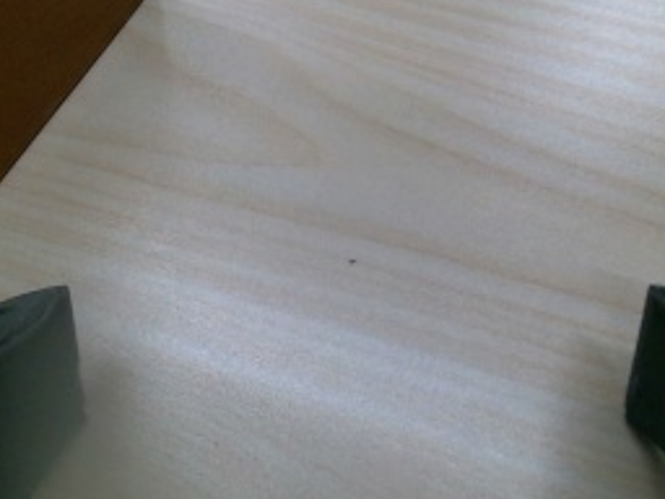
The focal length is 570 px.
Input: Estimate how far from the lens the spot at pixel x=172, y=180 is. Give it in metres. Format: JSON
Output: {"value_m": 0.123}
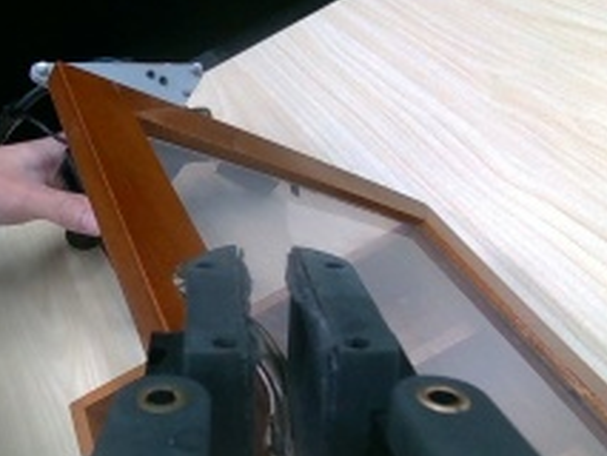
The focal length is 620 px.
Input: Estimate how far from the lens the spot at pixel x=577, y=243 is. Give it in metres. Format: JSON
Output: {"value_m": 0.359}
